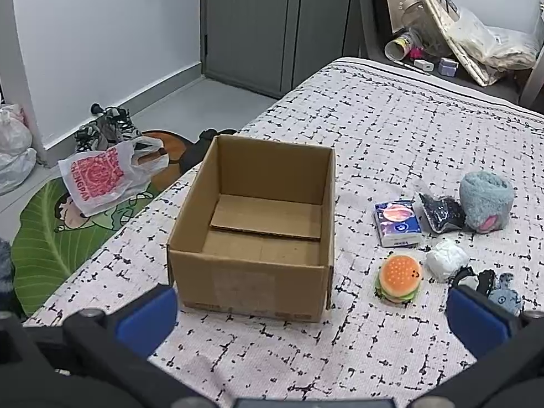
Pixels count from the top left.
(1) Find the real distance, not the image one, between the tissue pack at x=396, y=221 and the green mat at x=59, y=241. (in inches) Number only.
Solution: 38.4
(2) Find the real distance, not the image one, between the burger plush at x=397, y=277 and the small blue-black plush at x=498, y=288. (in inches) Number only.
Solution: 5.0
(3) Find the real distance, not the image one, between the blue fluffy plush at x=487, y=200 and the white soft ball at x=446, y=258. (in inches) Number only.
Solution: 4.0
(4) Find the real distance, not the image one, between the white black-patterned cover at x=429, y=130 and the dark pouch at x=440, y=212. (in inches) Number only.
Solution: 11.0
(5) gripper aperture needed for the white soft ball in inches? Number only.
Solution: 1.9
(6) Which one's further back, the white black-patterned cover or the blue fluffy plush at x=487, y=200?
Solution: white black-patterned cover
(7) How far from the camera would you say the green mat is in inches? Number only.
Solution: 40.1
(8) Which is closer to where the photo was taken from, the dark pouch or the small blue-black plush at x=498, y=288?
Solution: small blue-black plush
